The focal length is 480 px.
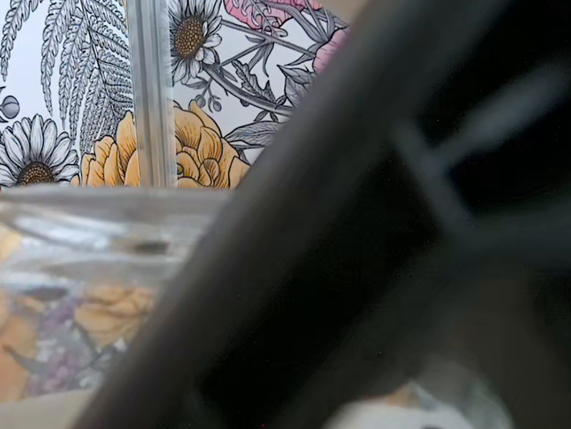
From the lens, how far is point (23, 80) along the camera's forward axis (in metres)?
0.430

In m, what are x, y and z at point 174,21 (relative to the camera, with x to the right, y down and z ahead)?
(-0.147, -0.234, 0.602)

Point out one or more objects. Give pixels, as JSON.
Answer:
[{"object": "clear jar", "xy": [57, 357]}]

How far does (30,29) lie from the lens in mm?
430

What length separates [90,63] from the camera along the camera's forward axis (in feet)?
1.714

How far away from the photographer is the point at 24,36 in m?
0.423

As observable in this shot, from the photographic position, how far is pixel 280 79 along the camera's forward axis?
590mm

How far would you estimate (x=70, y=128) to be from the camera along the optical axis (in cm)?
50.5

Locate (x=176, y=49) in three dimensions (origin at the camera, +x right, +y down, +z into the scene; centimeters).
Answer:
(-14.7, -20.5, 61.3)

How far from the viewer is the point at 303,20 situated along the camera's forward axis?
1.837 ft

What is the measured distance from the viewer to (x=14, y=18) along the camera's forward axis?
411 mm
